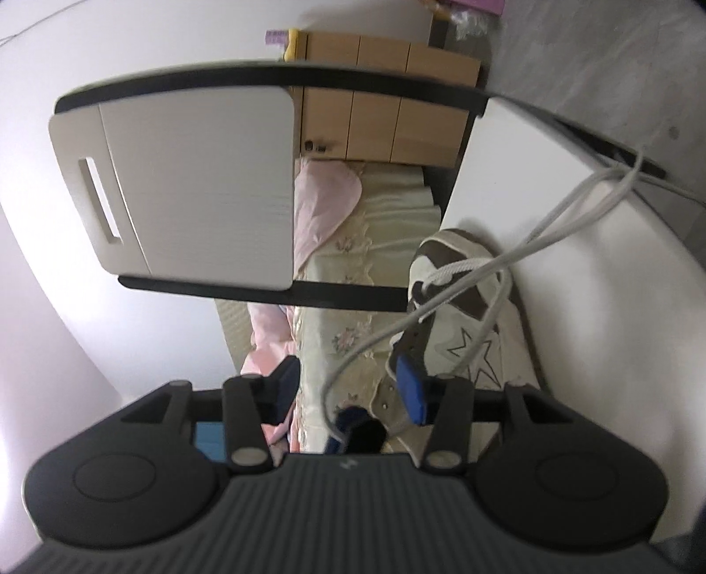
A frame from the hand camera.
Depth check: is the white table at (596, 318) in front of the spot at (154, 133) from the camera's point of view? Yes.
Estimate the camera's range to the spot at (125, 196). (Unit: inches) 13.8 in.
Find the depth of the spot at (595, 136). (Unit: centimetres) 28.4 cm.
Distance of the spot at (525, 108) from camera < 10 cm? No.
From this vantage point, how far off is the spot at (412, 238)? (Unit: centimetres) 88.3 cm.
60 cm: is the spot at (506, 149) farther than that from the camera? No.
